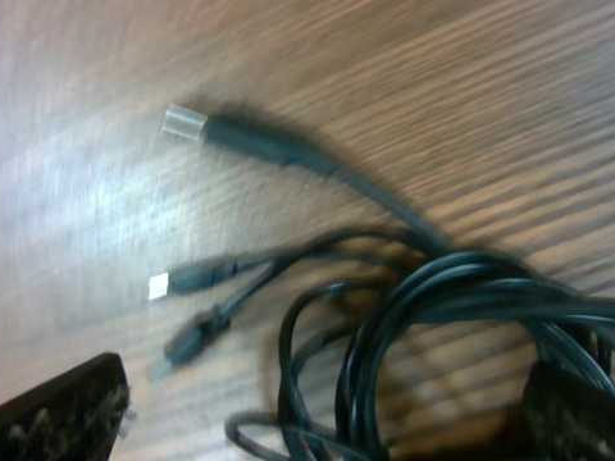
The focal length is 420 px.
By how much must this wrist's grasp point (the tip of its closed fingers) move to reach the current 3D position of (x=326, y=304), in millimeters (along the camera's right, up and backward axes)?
(1, 11, -36)

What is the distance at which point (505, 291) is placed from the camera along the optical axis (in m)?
0.11

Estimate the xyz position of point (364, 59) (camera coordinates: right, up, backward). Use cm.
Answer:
(1.7, 5.0, -12.1)

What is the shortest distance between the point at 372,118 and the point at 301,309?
0.06 m

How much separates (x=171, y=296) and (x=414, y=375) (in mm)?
83

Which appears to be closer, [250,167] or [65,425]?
[65,425]

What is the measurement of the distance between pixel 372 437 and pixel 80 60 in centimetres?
14.4

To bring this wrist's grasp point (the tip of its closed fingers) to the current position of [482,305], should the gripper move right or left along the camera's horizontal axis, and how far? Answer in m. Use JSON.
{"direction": "right", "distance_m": 0.043}

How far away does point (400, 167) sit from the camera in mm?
123

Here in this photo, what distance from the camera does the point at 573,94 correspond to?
112mm

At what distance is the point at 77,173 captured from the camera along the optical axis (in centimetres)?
14.0

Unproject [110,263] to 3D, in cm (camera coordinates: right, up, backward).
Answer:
(-6.5, -1.1, -14.2)

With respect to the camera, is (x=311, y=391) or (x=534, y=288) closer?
(x=534, y=288)

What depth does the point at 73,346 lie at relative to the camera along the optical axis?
0.15 meters

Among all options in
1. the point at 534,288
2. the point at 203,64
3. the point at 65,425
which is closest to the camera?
the point at 65,425

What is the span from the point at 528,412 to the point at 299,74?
10.9 cm

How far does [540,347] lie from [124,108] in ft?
0.48

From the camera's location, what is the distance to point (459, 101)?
0.386 ft

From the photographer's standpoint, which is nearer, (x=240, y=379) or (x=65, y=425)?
(x=65, y=425)

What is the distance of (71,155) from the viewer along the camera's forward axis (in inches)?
5.49

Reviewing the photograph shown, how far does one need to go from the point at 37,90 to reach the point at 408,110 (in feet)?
0.39

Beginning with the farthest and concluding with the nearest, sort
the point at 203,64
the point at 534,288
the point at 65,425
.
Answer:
1. the point at 203,64
2. the point at 534,288
3. the point at 65,425

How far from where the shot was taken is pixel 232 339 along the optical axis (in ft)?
0.45

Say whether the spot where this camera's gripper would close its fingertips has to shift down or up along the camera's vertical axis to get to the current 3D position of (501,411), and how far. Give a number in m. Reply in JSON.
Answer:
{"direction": "down", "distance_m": 0.023}

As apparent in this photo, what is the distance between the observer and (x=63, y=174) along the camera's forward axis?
14.1 cm

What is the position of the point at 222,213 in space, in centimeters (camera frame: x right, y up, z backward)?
(-2.7, 0.5, -13.4)

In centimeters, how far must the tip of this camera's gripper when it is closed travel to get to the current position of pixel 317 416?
5.1
